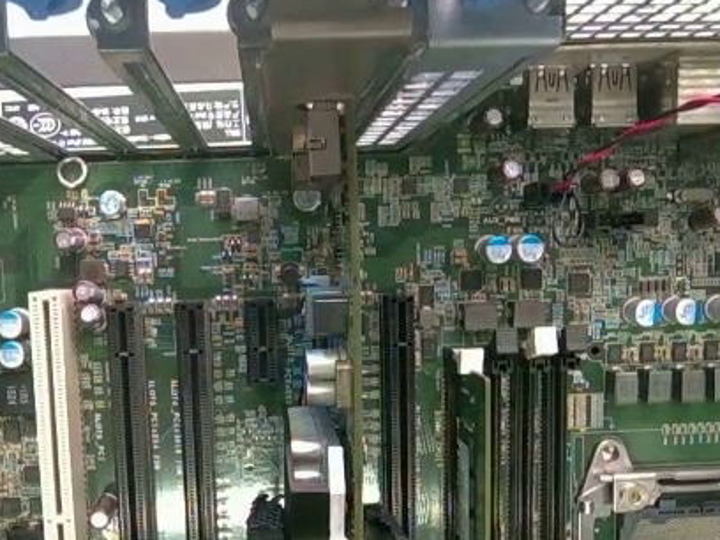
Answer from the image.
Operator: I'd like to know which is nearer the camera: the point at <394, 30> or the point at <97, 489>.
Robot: point at <394, 30>
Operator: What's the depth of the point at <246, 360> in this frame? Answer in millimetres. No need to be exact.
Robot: 208
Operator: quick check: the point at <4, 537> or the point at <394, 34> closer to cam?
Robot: point at <394, 34>
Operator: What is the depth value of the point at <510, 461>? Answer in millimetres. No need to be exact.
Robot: 219
